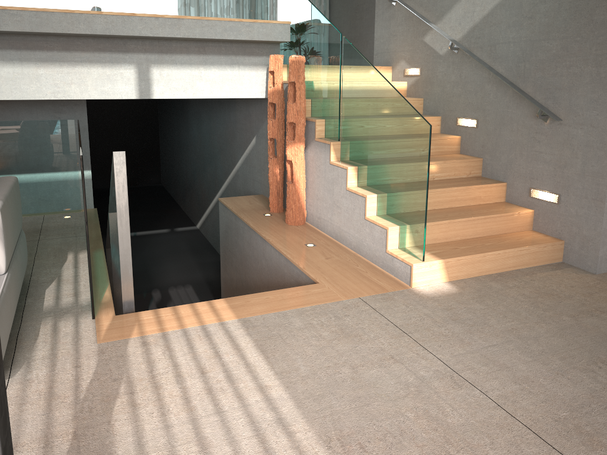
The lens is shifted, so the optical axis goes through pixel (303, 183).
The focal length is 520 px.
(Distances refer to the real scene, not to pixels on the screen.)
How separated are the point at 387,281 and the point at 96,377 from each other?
2.01m

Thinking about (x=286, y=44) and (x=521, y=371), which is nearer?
(x=521, y=371)

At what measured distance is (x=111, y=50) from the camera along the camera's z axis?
4926mm

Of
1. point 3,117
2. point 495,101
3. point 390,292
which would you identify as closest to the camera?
point 390,292

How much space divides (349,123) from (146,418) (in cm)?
290

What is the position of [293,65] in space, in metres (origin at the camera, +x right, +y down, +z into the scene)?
(-0.10, -1.09, 4.84)

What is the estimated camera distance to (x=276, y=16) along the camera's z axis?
12.8 meters

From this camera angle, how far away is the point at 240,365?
103 inches

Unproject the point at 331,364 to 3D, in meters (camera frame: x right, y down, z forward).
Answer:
(0.14, 0.91, 2.62)

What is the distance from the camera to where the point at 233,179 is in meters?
7.67

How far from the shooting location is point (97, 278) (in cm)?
372

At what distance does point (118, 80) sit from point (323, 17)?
2.04 meters

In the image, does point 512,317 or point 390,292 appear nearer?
point 512,317

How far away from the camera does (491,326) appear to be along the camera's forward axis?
3040 millimetres

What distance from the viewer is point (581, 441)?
2.08m

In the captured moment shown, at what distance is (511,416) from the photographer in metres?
2.23

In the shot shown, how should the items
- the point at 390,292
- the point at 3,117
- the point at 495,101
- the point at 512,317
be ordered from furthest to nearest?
the point at 3,117
the point at 495,101
the point at 390,292
the point at 512,317

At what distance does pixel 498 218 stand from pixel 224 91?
2.95 metres

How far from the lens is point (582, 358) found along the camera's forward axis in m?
2.70

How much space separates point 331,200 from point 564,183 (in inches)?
74.2

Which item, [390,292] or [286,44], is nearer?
[390,292]

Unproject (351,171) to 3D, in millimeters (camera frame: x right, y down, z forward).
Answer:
(396, -100, 4348)

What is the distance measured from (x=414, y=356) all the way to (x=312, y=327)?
0.60 meters
